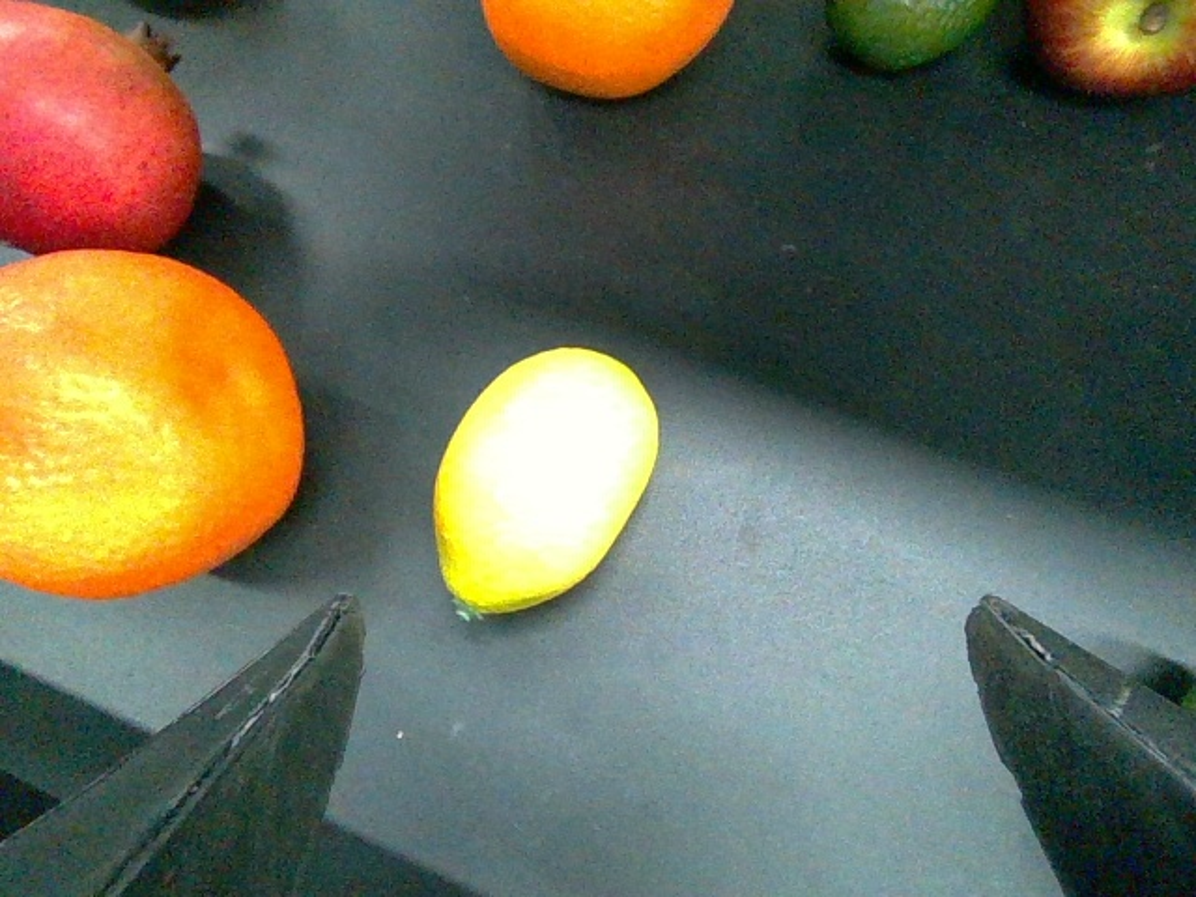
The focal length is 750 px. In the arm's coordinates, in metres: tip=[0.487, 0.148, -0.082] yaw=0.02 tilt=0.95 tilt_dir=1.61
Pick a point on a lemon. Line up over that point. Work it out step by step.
Lemon: pixel (544, 481)
Going straight down, the gripper lands at: (630, 715)
Error right in the image ≈ -0.024 m
Error up in the image ≈ 0.055 m
Image right, in the arm's axes = (cos(yaw), sin(yaw)) = (cos(0.02), sin(0.02)) = (1.000, 0.020)
Image up, in the arm's axes = (-sin(yaw), cos(yaw)) = (-0.020, 1.000)
Move = error right × image right + error up × image up = -0.024 × (1.000, 0.020) + 0.055 × (-0.020, 1.000) = (-0.025, 0.055) m
New position = tip + move = (0.487, 0.148) + (-0.025, 0.055) = (0.462, 0.203) m
Length of the move = √((-0.025)² + 0.055²) = 0.060 m
Already lined up (within 0.02 m)? 0.060 ≥ 0.02, so no
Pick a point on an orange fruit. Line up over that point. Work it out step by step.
Orange fruit: pixel (131, 419)
Going straight down, the gripper lands at: (630, 715)
Error right in the image ≈ -0.120 m
Error up in the image ≈ 0.057 m
Image right, in the arm's axes = (cos(yaw), sin(yaw)) = (cos(0.02), sin(0.02)) = (1.000, 0.020)
Image up, in the arm's axes = (-sin(yaw), cos(yaw)) = (-0.020, 1.000)
Move = error right × image right + error up × image up = -0.120 × (1.000, 0.020) + 0.057 × (-0.020, 1.000) = (-0.121, 0.055) m
New position = tip + move = (0.487, 0.148) + (-0.121, 0.055) = (0.366, 0.203) m
Length of the move = √((-0.121)² + 0.055²) = 0.133 m
Already lined up (within 0.02 m)? 0.133 ≥ 0.02, so no
